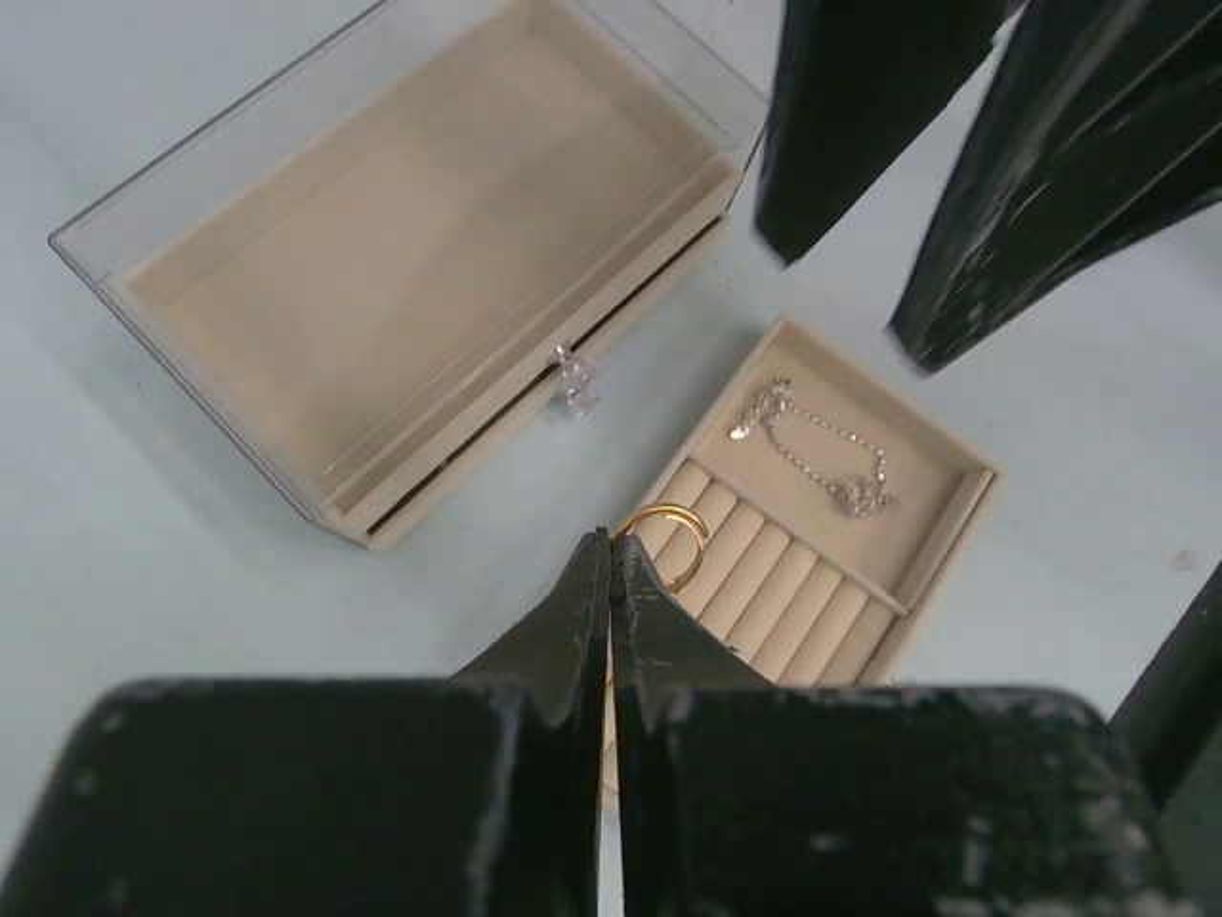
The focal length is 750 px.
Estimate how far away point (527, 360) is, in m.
0.307
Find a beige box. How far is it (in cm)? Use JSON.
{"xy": [472, 182], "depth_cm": 33.7}
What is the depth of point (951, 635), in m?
0.362
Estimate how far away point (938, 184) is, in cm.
41.6
